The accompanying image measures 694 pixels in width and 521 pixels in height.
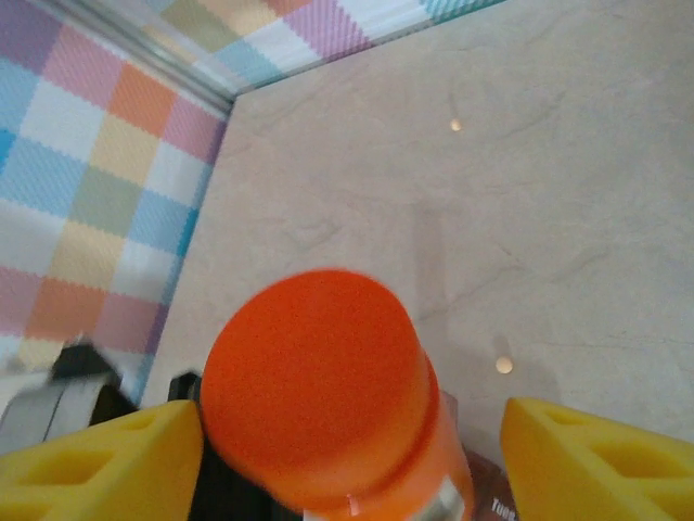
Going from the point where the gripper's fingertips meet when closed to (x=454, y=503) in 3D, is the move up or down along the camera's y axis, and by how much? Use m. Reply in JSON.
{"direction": "down", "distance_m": 0.035}

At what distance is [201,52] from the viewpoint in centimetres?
66.0

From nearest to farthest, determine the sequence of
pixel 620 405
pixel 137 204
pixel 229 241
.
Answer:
pixel 620 405, pixel 229 241, pixel 137 204

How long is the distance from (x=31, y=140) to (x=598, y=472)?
722 mm

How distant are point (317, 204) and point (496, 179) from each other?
0.710ft

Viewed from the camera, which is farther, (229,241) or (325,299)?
(229,241)

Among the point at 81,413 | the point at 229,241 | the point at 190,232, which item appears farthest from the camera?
the point at 190,232

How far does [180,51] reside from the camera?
673 millimetres

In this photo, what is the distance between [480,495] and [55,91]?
708 millimetres

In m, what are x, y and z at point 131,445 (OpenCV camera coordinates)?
(-0.035, 0.030, 0.070)

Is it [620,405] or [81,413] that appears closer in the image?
[81,413]

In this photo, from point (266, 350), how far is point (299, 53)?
59.8 cm

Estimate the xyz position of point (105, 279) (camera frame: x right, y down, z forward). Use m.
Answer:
(-0.368, 0.027, 0.659)

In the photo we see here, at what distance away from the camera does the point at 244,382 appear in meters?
0.090

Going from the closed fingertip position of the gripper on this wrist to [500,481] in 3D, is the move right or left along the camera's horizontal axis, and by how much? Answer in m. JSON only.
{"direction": "right", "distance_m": 0.100}

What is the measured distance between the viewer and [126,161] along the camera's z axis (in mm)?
670

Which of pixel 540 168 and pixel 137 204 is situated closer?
pixel 540 168

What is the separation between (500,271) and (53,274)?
605mm

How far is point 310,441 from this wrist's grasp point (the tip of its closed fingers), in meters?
0.016

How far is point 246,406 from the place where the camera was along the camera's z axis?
0.284 feet

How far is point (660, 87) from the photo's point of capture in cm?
29.9

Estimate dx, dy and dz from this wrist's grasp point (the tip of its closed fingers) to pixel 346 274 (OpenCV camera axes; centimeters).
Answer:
(0.0, -3.2, 1.2)

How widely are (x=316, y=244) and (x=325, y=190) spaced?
68 mm

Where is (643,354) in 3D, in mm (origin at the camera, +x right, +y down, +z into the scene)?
(186, 57, 260)

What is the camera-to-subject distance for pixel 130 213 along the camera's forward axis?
2.232ft

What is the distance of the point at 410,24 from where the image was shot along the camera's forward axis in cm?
49.2

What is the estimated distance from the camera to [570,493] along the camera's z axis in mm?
67
